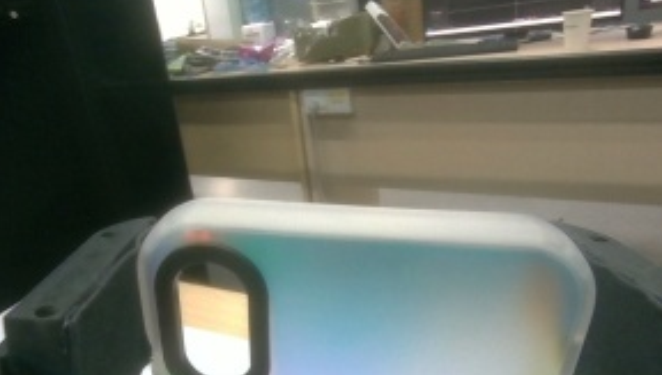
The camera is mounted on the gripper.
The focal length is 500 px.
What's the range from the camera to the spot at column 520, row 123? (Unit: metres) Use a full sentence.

The z-distance from the camera to the spot at column 520, row 123 is 1.49 meters.

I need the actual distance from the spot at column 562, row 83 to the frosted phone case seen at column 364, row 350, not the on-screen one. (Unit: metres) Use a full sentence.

A string stretched from the spot at column 562, row 83 to the frosted phone case seen at column 364, row 350 would measure 1.49 meters.

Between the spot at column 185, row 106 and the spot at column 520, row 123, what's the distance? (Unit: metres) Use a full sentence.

The actual distance between the spot at column 185, row 106 and the spot at column 520, row 123 is close to 1.22 meters.

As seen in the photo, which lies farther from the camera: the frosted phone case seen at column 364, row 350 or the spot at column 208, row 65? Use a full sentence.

Comparing the spot at column 208, row 65 and the frosted phone case seen at column 364, row 350, the more distant object is the spot at column 208, row 65.

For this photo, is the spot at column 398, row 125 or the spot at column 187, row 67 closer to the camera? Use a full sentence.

Of the spot at column 398, row 125 and the spot at column 187, row 67, nearest the camera position is the spot at column 398, row 125.

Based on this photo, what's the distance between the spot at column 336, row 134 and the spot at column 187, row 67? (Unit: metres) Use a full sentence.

Measured point to point, the spot at column 336, row 134 and the spot at column 187, row 67 are 0.66 meters apart.

